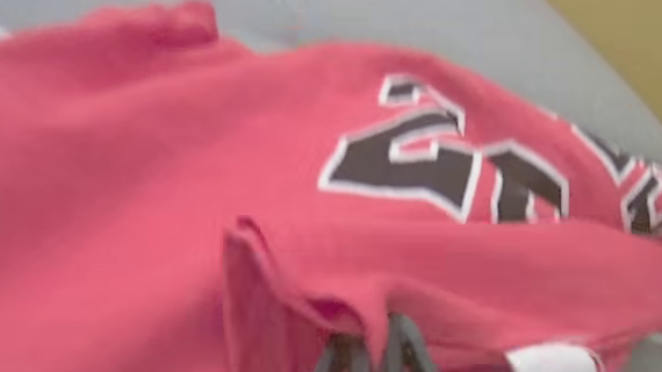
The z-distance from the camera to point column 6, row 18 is 24 cm.
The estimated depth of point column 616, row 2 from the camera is 98 cm.
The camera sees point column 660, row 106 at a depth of 81 cm.
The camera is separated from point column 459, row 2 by 70 cm.
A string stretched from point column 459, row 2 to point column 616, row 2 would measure 44 cm.
